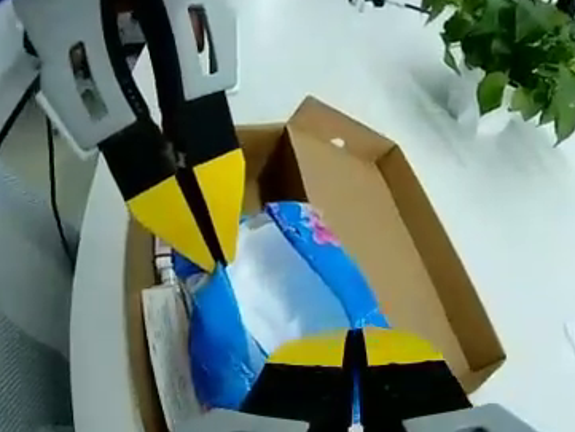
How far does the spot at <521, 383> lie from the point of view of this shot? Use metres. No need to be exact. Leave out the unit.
0.27

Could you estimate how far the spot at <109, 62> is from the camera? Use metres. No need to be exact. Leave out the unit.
0.09

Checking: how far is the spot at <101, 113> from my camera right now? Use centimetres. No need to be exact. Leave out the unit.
10

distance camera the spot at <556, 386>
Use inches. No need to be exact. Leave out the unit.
10

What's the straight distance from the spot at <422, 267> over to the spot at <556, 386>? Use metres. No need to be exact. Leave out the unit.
0.24

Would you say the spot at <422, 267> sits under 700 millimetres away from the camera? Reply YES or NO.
YES

